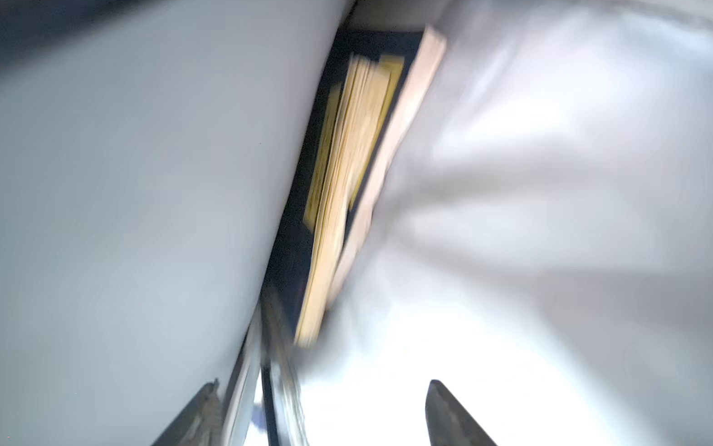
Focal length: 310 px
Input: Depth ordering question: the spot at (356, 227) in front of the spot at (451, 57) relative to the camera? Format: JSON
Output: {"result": false}
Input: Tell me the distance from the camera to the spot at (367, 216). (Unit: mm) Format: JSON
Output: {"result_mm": 216}
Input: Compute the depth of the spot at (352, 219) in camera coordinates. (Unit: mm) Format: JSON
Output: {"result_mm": 212}
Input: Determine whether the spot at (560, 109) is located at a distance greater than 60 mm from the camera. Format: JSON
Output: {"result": true}
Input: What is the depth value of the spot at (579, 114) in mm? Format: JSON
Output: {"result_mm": 116}
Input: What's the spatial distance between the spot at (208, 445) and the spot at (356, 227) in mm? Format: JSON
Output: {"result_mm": 152}
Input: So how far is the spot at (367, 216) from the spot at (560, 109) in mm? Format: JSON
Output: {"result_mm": 121}
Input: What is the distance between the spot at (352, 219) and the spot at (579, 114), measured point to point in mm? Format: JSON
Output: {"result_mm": 130}
